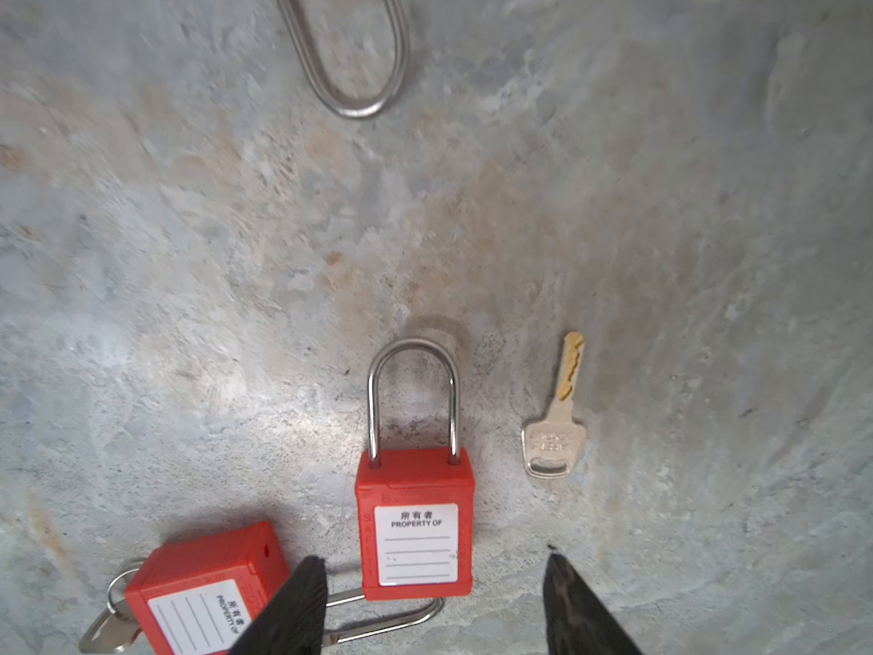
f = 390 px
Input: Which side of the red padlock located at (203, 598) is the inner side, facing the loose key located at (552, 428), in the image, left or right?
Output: right
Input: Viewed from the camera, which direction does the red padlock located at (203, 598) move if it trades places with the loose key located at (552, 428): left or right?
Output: right
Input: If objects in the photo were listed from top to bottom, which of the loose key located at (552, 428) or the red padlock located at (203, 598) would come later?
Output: the red padlock
